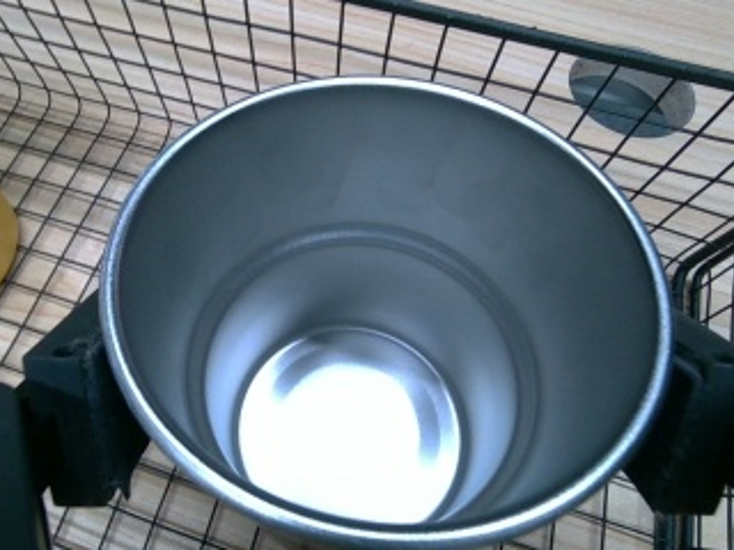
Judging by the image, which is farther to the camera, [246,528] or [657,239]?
[657,239]

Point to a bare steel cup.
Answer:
(386, 321)

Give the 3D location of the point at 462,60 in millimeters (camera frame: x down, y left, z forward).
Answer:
(-90, -39, 213)

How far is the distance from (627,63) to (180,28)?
0.176 meters

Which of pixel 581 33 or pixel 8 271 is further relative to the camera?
pixel 581 33

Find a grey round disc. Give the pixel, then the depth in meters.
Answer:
[629,95], 0.210 meters

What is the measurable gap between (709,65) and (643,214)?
8.7cm

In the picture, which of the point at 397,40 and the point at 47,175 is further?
the point at 397,40

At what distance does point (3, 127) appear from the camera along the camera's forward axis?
18.1 centimetres

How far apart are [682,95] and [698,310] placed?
0.097 meters

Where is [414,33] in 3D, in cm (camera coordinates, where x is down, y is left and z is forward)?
(-10.5, -2.0, 21.8)

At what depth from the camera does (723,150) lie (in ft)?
0.664

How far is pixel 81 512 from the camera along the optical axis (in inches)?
5.21

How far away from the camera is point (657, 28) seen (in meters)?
0.229

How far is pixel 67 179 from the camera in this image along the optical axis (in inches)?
6.82

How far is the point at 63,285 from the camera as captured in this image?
0.157 m

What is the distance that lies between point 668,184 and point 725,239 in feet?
0.136

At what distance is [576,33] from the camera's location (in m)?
0.225

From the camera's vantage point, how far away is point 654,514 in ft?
0.480
